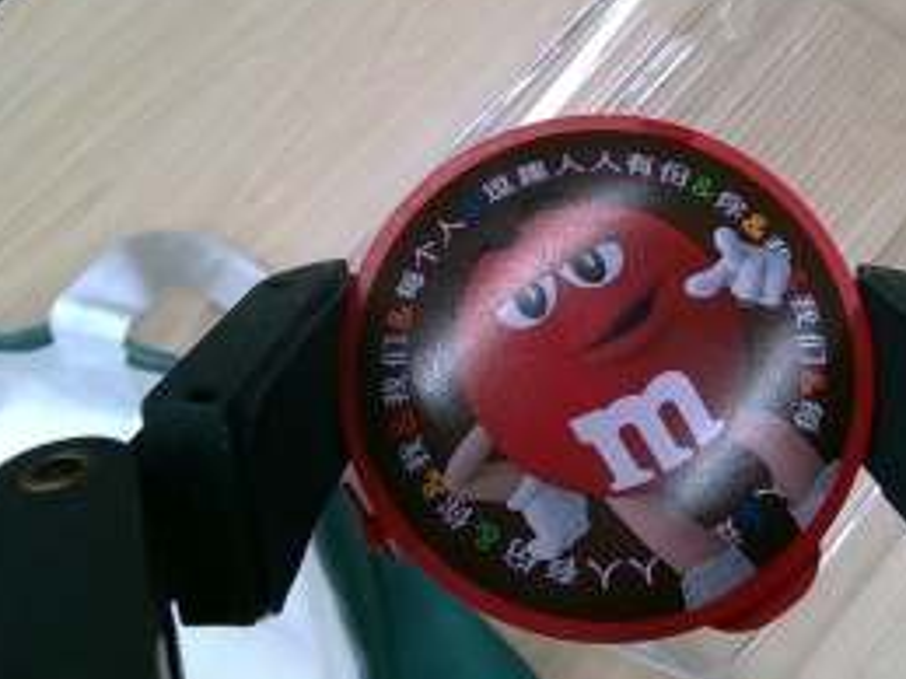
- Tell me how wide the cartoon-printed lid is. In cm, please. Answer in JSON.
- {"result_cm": 5.8}
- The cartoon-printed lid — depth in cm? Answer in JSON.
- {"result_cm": 7.9}
